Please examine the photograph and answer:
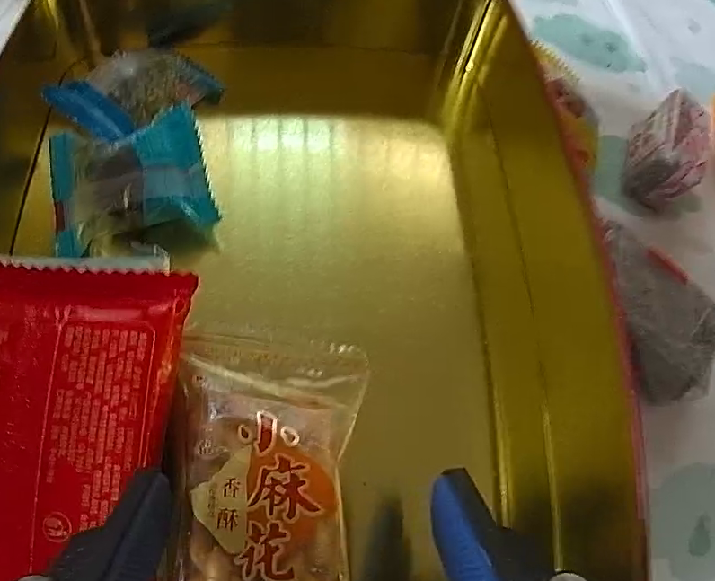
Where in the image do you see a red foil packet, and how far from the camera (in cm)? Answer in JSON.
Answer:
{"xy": [62, 410], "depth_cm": 11.6}

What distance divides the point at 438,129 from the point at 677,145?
0.099 meters

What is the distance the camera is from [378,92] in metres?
0.216

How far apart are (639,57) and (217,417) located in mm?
290

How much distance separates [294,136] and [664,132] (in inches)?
5.89

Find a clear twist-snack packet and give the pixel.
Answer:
[269, 520]

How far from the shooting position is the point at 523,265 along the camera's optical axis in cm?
18.1

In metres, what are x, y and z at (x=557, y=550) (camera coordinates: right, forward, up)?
(0.060, 0.142, -0.074)

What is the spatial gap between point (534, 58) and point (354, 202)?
0.080 metres

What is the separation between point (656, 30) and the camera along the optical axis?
28.5cm

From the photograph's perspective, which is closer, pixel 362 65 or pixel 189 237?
pixel 189 237

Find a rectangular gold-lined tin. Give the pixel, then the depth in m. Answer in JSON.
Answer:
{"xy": [558, 286], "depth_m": 0.157}

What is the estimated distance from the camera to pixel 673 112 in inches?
7.87

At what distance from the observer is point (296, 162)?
196mm

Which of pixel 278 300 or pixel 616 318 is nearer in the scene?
pixel 616 318

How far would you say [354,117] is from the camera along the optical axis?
0.209 meters

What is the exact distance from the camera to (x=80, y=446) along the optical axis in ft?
0.374

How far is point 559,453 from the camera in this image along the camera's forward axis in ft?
0.496

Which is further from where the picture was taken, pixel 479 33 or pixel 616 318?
pixel 479 33

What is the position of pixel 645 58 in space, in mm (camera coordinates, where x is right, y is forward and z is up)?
(166, 266, 134)
